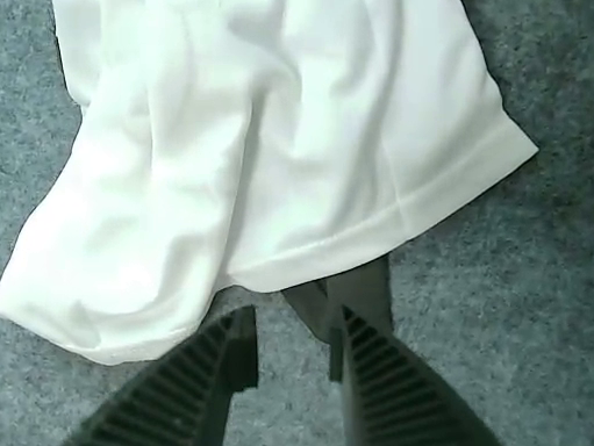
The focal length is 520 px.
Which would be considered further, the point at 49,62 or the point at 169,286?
the point at 49,62

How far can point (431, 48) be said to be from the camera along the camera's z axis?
20.2 cm

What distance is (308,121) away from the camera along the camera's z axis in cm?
20.1

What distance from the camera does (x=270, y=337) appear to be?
0.25 metres

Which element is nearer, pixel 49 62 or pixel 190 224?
pixel 190 224

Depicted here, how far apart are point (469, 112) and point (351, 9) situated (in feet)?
0.20

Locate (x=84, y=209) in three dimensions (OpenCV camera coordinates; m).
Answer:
(-0.092, -0.006, 0.226)

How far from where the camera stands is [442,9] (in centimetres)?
19.8

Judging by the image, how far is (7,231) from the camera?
26.4 cm

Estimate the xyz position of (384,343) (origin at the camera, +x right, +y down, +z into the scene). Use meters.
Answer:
(0.018, 0.024, 0.106)

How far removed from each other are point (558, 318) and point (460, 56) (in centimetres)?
11.9

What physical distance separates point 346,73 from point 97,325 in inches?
6.05

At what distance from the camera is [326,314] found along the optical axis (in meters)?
0.23

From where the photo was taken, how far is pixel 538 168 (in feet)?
0.74

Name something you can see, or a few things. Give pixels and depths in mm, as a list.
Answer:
- dark cloth [365,292]: 231 mm
- white shirt [266,128]: 203 mm

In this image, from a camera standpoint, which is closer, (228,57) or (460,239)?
(228,57)

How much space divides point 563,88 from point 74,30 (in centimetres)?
20.1

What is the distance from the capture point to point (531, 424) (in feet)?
0.76
